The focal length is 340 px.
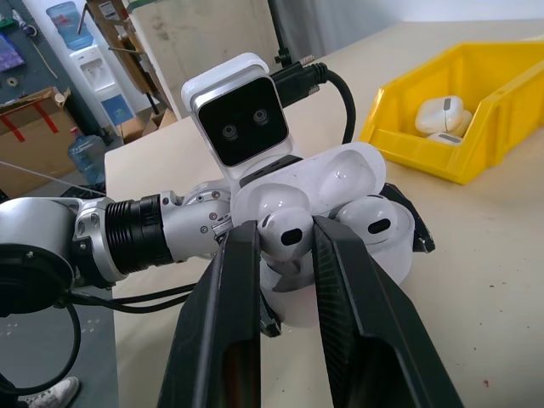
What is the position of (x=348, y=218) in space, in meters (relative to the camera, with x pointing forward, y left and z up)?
(0.116, -0.028, -0.005)

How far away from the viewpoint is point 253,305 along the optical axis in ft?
0.208

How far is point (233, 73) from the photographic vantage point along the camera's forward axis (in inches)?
6.71

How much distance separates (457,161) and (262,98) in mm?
204

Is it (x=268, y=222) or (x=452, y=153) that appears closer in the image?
(x=268, y=222)

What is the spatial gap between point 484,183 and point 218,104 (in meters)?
0.253

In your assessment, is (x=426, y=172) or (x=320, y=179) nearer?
(x=320, y=179)

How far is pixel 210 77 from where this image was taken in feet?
0.568

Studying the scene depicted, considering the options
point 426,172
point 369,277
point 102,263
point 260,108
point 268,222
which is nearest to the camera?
point 369,277

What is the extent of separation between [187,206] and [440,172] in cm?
22.6

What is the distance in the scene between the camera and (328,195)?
120 mm

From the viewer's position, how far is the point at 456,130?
0.353 metres

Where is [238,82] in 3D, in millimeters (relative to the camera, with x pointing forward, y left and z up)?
(168, 15, 62)

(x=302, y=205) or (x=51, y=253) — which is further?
(x=51, y=253)

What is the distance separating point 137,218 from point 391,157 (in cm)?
25.2

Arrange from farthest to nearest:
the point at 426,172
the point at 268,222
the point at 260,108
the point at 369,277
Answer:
the point at 426,172 > the point at 260,108 > the point at 268,222 > the point at 369,277

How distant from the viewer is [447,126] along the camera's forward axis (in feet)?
1.130

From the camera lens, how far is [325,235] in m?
0.084

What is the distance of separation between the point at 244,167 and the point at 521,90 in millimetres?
260

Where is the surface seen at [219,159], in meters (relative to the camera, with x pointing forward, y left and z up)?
(0.186, 0.027, 0.025)

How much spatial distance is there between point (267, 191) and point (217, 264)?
0.042 meters

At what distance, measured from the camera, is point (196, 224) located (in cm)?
24.3

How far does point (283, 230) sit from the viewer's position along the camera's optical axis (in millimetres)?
100
